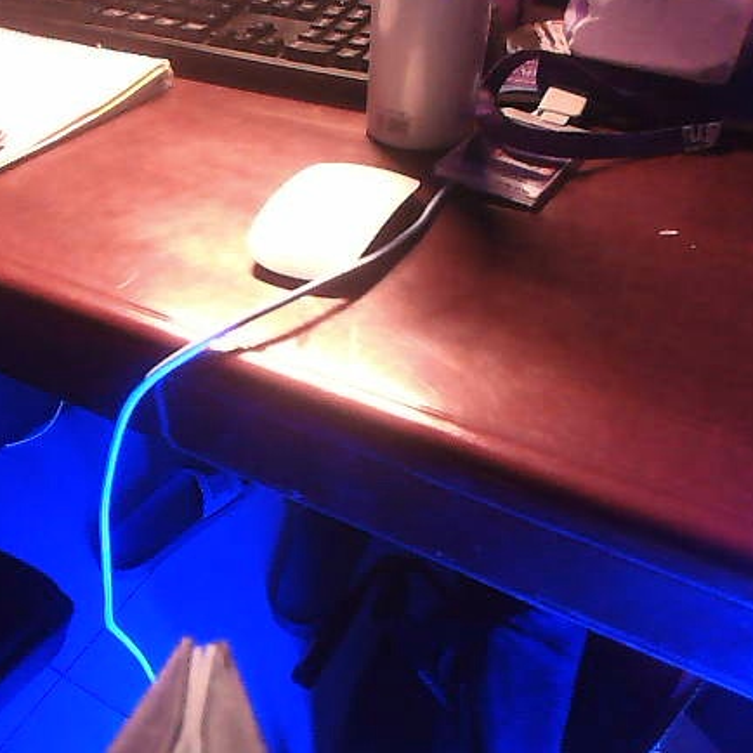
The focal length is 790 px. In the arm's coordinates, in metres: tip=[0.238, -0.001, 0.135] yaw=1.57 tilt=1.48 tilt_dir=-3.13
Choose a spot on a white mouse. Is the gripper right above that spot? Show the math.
White mouse: pixel (313, 228)
Spot straight below the gripper: below the picture
Gap right in the picture ≈ 0.018 m
Gap up in the picture ≈ 0.274 m
Picture right, in the arm's axes = (cos(yaw), sin(yaw)) = (cos(1.57), sin(1.57)) = (0.001, 1.000)
Picture up, in the arm's axes = (-sin(yaw), cos(yaw)) = (-1.000, 0.001)
Move = gap right × picture right + gap up × picture up = 0.018 × (0.001, 1.000) + 0.274 × (-1.000, 0.001) = (-0.274, 0.018) m
Target = tip + move = (0.238, -0.001) + (-0.274, 0.018) = (-0.036, 0.017) m
Distance to move = √((-0.274)² + 0.018²) = 0.275 m
Lined up (within 0.02 m)? 0.275 ≥ 0.02, so no
